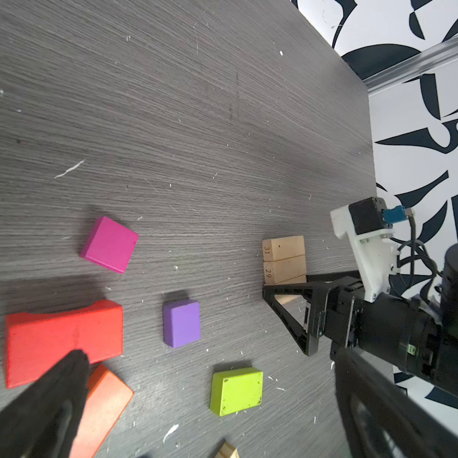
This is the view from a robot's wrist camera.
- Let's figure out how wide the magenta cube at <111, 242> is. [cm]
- 3.2 cm
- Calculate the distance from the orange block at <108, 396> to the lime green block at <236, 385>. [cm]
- 12.7 cm
